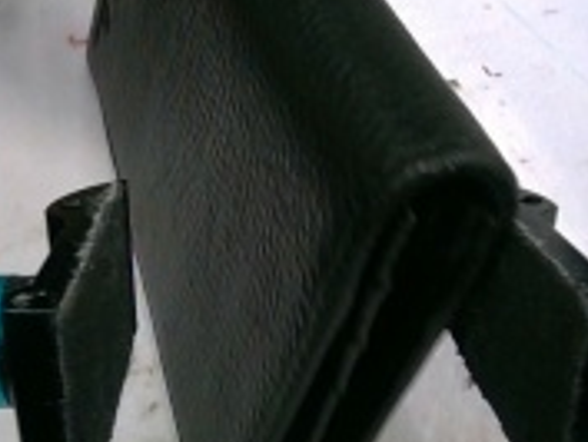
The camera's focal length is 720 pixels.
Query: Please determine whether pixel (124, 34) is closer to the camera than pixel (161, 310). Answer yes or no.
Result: no
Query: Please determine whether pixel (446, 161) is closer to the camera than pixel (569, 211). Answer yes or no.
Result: yes
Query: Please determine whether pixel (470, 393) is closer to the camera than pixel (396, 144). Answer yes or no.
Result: no
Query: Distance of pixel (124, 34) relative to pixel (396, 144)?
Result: Around 0.150 m, point to point.
